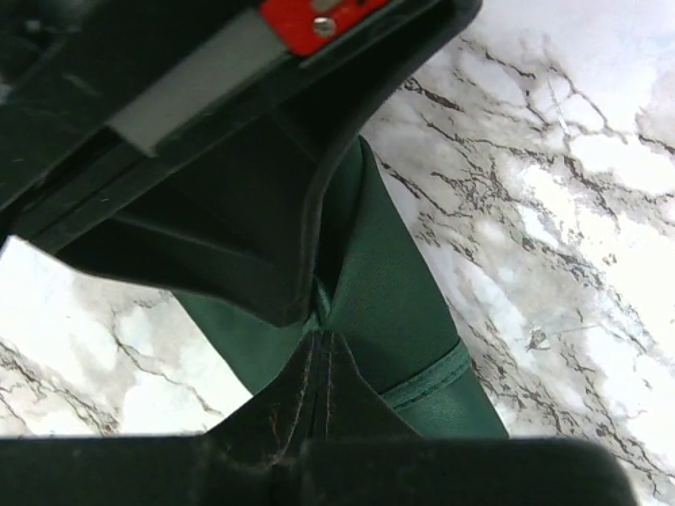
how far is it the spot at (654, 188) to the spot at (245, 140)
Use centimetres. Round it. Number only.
13
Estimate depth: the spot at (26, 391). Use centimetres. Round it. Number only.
23
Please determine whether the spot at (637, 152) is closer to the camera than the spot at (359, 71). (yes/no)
no
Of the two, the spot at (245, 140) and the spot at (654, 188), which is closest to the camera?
spot at (245, 140)
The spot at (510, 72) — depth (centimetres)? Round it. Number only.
16
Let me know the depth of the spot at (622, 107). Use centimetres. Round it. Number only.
16
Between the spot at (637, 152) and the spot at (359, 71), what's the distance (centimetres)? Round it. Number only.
12
